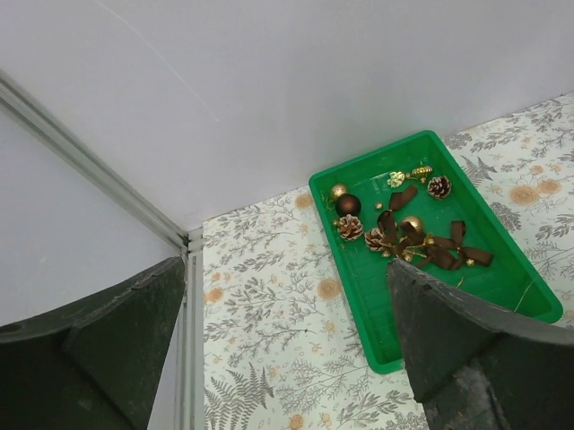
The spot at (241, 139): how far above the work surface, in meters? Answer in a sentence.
Its height is 0.178 m.
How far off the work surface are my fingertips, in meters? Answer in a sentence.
I'd estimate 0.432 m.
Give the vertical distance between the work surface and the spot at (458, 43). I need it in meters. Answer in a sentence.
Its height is 0.197 m.
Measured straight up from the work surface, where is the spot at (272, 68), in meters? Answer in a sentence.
It's 0.280 m up.
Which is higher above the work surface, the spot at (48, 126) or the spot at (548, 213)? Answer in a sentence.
It's the spot at (48, 126).
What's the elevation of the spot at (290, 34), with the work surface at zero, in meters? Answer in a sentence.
Its height is 0.316 m.
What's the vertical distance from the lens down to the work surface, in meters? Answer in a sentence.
It's 0.558 m up.
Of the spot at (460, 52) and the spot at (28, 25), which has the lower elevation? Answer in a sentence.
The spot at (460, 52) is lower.
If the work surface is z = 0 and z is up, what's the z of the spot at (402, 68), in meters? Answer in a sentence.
It's 0.193 m up.
